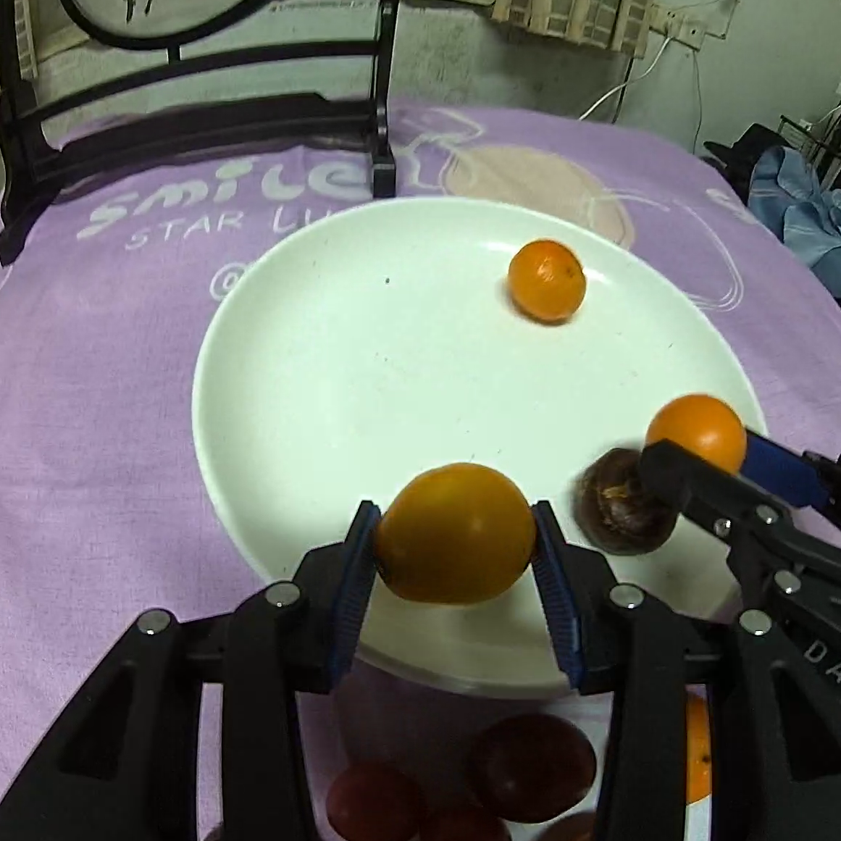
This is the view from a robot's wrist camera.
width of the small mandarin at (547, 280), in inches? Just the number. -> 1.7
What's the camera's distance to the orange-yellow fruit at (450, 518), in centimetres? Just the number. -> 9.8
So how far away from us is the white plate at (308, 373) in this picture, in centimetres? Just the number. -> 18.7
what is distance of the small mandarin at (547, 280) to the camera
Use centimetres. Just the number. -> 21.5
